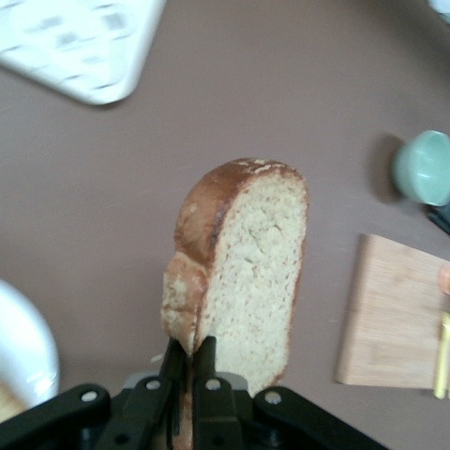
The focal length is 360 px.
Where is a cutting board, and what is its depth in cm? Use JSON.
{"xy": [397, 304], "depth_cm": 60.7}
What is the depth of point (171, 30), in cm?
42.0
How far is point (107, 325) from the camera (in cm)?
39.4
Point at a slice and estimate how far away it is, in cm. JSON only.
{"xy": [231, 277], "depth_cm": 15.5}
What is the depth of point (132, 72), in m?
0.40
